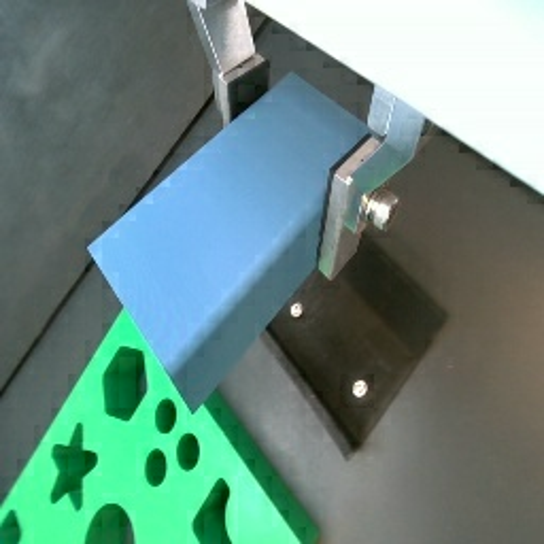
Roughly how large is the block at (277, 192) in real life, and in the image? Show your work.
True size ≈ 11.0 cm
Opposite edges: (140, 330), (352, 118)
Size in pixels = √((352 − 140)² + (330 − 118)²) = 300 px
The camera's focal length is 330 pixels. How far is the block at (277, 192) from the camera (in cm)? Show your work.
Distance = focal length × true size / size in pixels = 330 × 11.0 / 300 = 12.1 cm
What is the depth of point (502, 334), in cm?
25.9
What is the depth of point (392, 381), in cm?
27.1
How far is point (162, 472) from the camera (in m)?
0.296
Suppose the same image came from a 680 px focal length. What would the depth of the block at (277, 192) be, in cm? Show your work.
Distance = focal length × true size / size in pixels = 680 × 11.0 / 300 = 24.9 cm
